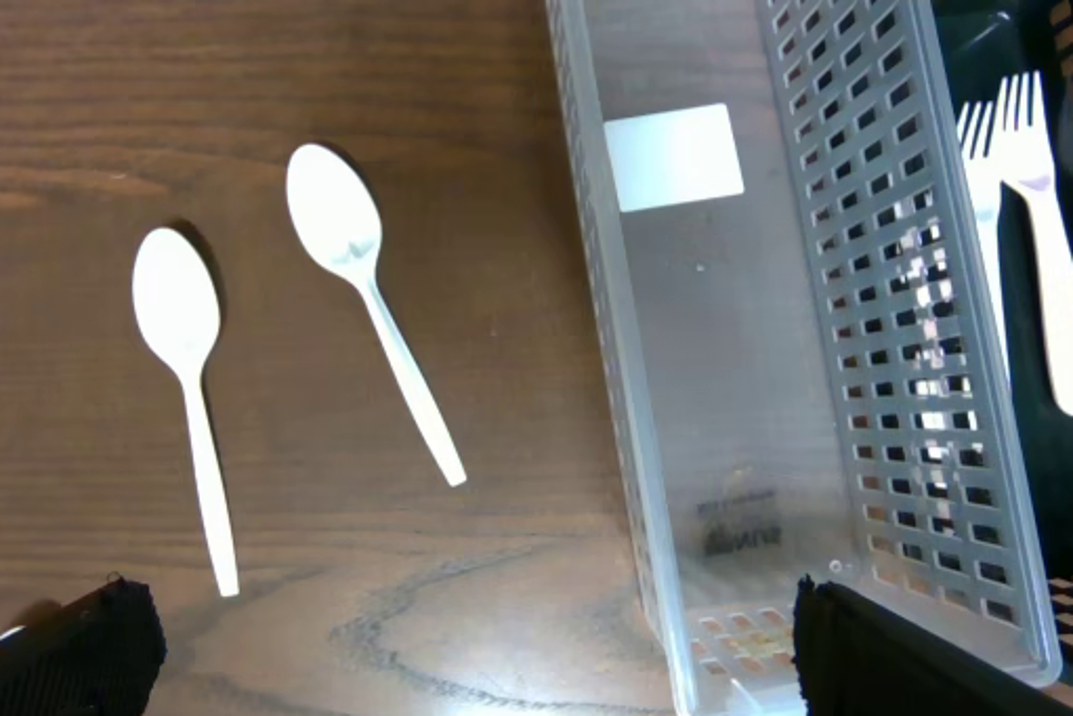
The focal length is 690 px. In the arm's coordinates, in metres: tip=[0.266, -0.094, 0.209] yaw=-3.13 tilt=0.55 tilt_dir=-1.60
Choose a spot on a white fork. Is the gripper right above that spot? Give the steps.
White fork: pixel (1021, 150)
Where the gripper would land: (455, 495)
Error right in the picture ≈ 0.261 m
Error up in the picture ≈ 0.161 m
Picture right, in the arm's axes = (cos(yaw), sin(yaw)) = (cos(-3.13), sin(-3.13)) = (-1.000, -0.012)
Picture up, in the arm's axes = (-sin(yaw), cos(yaw)) = (0.012, -1.000)
Move = error right × picture right + error up × picture up = 0.261 × (-1.000, -0.012) + 0.161 × (0.012, -1.000) = (-0.259, -0.164) m
Goal = tip + move = (0.266, -0.094) + (-0.259, -0.164) = (0.007, -0.258) m
Length of the move = √((-0.259)² + (-0.164)²) = 0.307 m
Lined up (within 0.02 m)? 0.307 ≥ 0.02, so no
